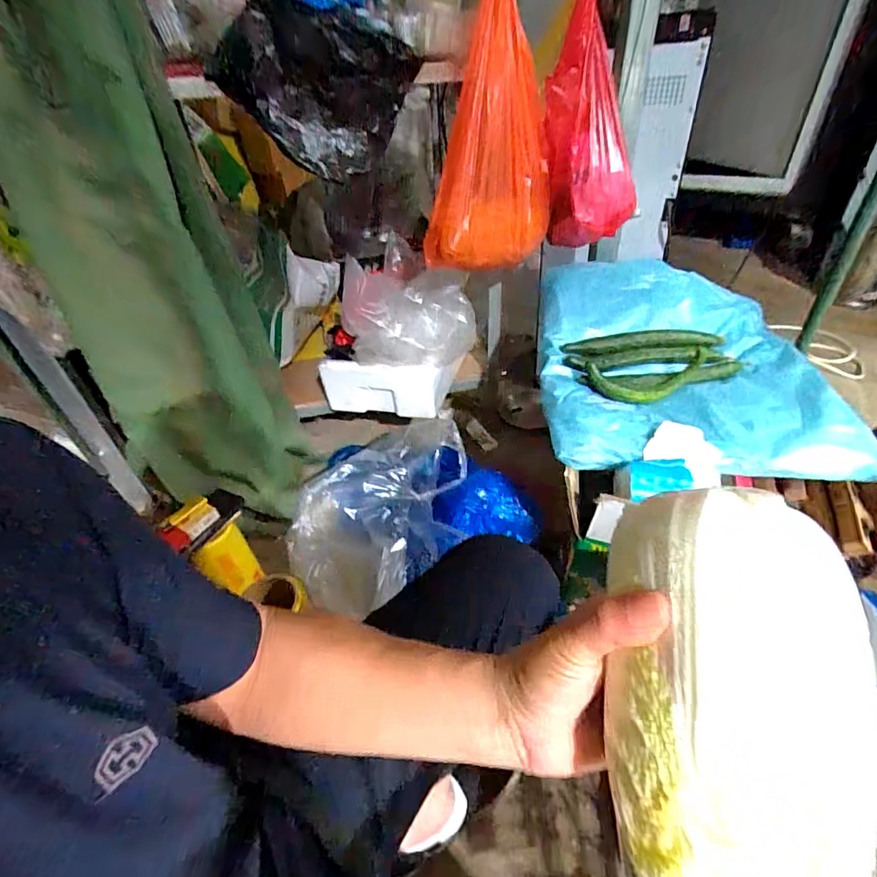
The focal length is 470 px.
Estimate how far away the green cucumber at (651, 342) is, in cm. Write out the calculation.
Edge pixels: (559, 348), (720, 337)
Physical size ~ 29.8 cm
Size in the image = sqrt((720 - 559)**2 + (348 - 337)**2) = 161 px
Distance = focal length * physical size / size in the image = 470 * 29.8 / 161 = 87.0 cm
